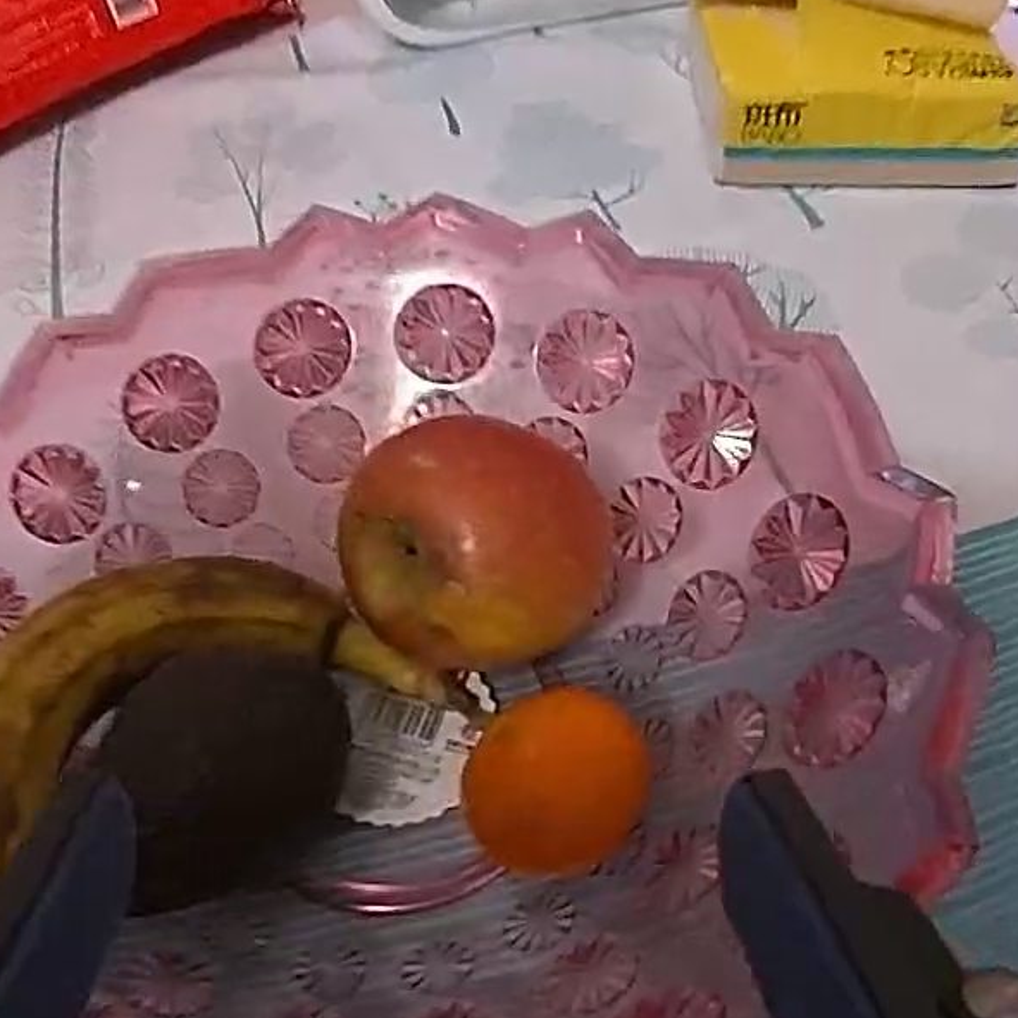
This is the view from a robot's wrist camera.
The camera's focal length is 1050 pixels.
Question: If the image were flipped only top to bottom, which side of the dark avocado at x=233, y=769 would the orange at x=555, y=777 be on, left or right?
Answer: right

Question: Would it be a mistake to describe the dark avocado at x=233, y=769 as being to the left of the red apple at x=471, y=565 in this photo?
Answer: no

Question: If you number the objects in this photo along a horizontal line so that the red apple at x=471, y=565 gets a larger number than the spotted banana at x=73, y=682, do you start counting from the left or right?
Answer: left

Question: The pink plastic fruit bowl at x=148, y=386 lands on which side, left or right, if the image is flipped side-to-side?
Answer: right

Question: If the camera swivels sideways, in which direction, left or right, does the spotted banana at x=73, y=682 get centred before it is lost?
Answer: left

Question: If you rotated this photo by 180 degrees, would the orange at x=555, y=777 be the higher of the two, compared with the red apple at x=471, y=565?
Answer: yes

